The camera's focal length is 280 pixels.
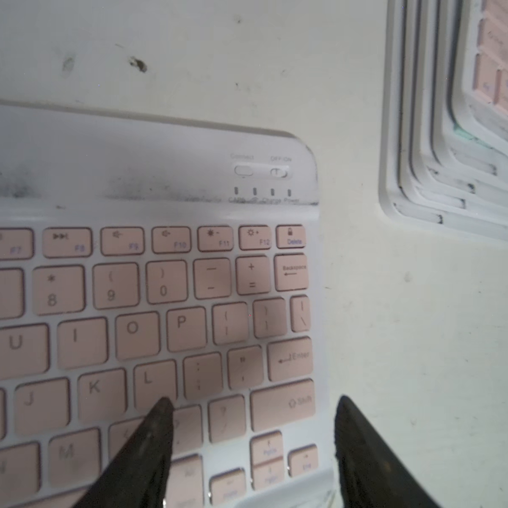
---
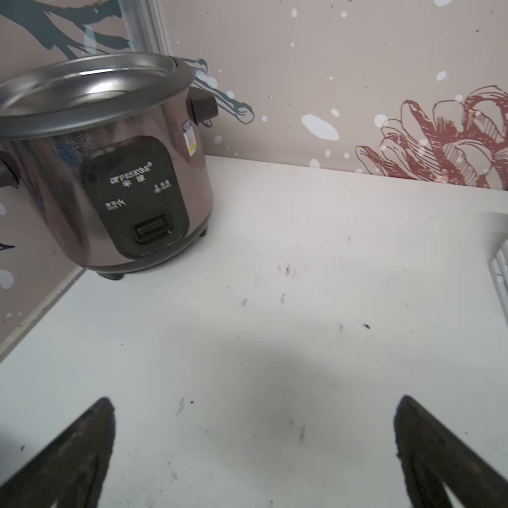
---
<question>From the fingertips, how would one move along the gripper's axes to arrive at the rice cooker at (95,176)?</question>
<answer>left by 12.3 cm, up by 3.5 cm, forward by 16.0 cm</answer>
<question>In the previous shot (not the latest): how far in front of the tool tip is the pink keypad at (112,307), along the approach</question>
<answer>1.4 cm</answer>
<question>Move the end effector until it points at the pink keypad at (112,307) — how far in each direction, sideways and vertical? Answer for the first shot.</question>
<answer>left by 4.7 cm, up by 2.9 cm</answer>
